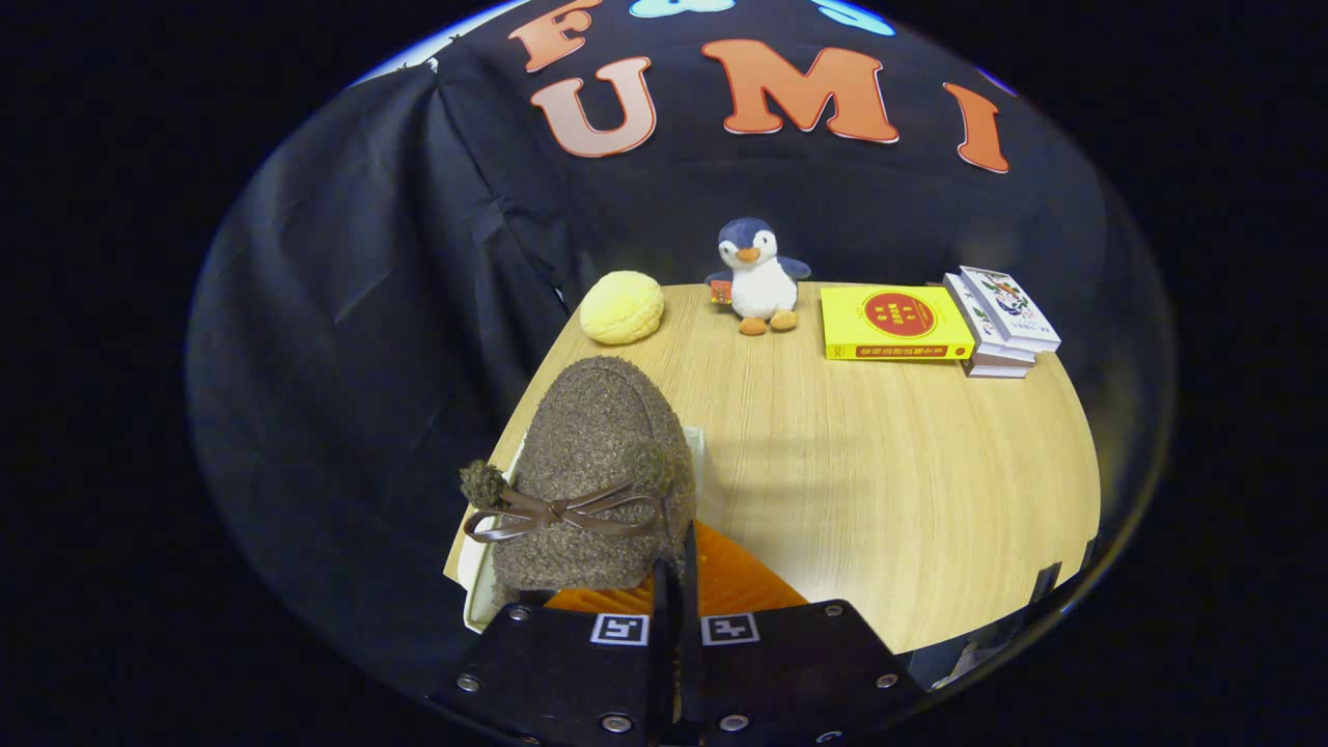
**Horizontally in the photo, is the path from the yellow bun-shaped toy to the yellow book to the right or to the left? Answer in JSON.**
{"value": "right"}

**Is the yellow bun-shaped toy narrow enough relative to a 20 cm gripper opening? Answer in JSON.**
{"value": true}

**i want the yellow bun-shaped toy at x=625, y=299 where the penguin plush at x=763, y=273 is. how far left/right, up/down and forward/back in camera terms? Give it in cm. Positive means left and up and forward. Answer in JSON.**
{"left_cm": -24.1, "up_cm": 4.3, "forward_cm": -4.8}

